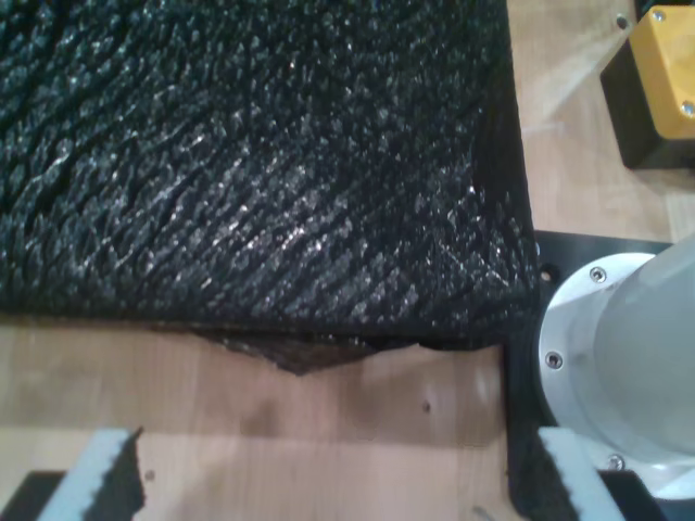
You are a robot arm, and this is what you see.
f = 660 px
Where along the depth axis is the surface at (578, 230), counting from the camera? About 366 millimetres
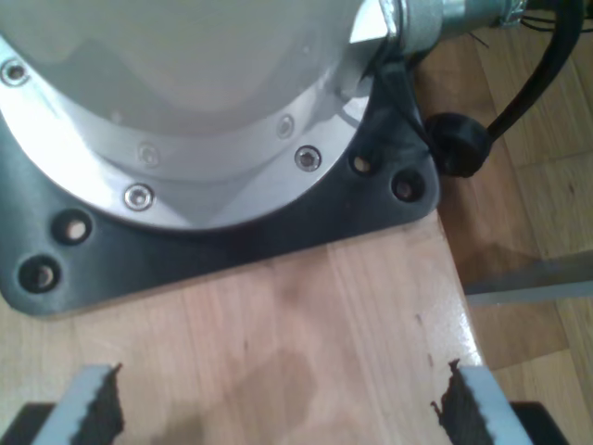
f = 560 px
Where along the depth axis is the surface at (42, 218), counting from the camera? About 179 millimetres
